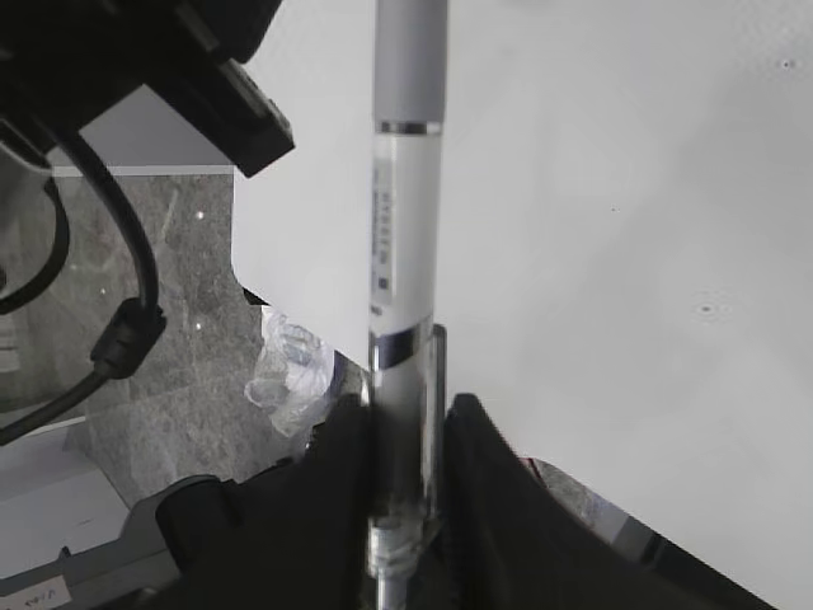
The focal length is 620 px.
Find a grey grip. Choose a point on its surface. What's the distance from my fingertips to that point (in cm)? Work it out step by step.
Where the fingertips would meet: at (402, 410), depth ≈ 12.1 cm
Grey grip: at (410, 26), depth ≈ 8.9 cm
Ahead = object depth - fingertip depth = 8.9 - 12.1 = -3.2 cm
Right of the fingertips ≈ 0.1 cm
Down from the fingertips ≈ -6.1 cm
Distance = √(ahead² + right² + down²) = √((-3.2)² + 0.1² + (-6.1)²) = 6.9 cm
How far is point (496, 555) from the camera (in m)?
0.069
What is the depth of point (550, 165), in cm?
40.8
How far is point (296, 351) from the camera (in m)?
0.915
